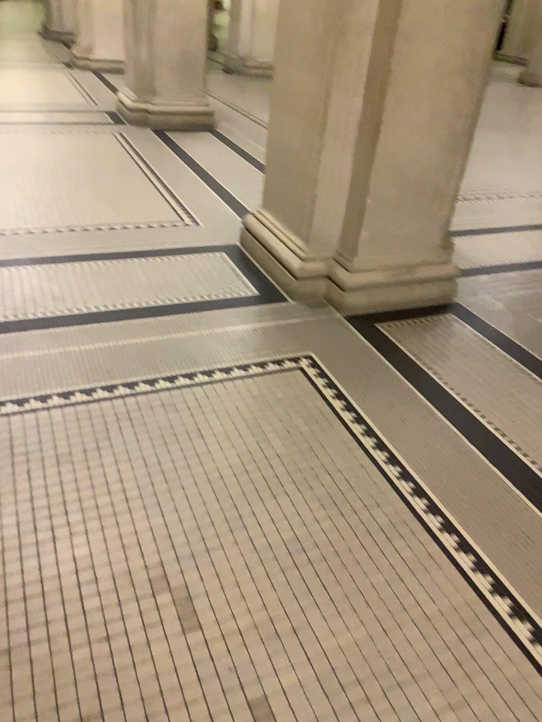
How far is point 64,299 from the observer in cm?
295

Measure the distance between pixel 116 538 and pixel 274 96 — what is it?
2.48m

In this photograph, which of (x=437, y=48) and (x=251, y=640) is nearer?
(x=251, y=640)

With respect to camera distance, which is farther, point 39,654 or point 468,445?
point 468,445

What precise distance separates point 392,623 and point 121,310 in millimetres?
1919

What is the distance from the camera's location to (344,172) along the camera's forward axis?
2922 millimetres

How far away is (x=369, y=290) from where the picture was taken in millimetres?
3064

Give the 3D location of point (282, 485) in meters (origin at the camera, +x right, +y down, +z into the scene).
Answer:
(0.04, 0.44, 1.98)

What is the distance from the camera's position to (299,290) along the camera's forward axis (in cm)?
317

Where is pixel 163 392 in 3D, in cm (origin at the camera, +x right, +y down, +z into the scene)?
(-42, 15, 237)

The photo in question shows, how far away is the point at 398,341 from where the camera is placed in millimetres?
2902

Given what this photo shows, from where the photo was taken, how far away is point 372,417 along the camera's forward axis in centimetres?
235

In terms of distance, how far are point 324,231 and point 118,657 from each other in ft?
7.24

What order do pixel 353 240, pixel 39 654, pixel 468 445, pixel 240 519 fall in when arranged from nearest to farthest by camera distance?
1. pixel 39 654
2. pixel 240 519
3. pixel 468 445
4. pixel 353 240

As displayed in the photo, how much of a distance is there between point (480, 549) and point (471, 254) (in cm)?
264

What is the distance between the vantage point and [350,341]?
2.84 metres

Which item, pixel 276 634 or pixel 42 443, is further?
pixel 42 443

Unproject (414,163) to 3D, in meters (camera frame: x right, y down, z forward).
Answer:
(0.69, -0.91, 2.87)

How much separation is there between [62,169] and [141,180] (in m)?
0.65

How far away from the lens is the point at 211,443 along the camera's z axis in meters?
2.13

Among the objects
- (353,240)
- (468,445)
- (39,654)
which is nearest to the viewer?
(39,654)

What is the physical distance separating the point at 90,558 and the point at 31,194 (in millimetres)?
3248

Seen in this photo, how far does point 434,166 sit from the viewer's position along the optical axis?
2932 millimetres
